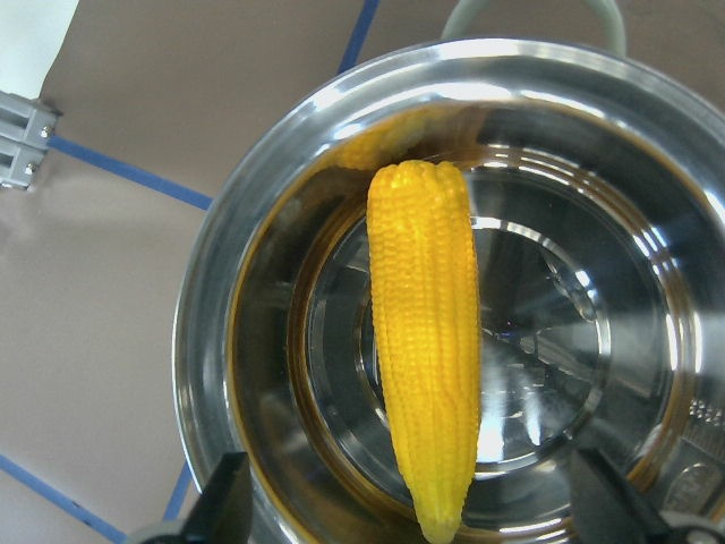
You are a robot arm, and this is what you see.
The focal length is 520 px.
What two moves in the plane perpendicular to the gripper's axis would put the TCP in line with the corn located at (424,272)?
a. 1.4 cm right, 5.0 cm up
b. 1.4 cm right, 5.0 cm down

a.

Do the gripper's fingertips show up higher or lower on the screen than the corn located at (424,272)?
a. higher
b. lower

b.

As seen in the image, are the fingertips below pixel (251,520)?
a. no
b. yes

a.

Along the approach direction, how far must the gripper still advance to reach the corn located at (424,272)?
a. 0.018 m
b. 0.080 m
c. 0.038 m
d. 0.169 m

b.

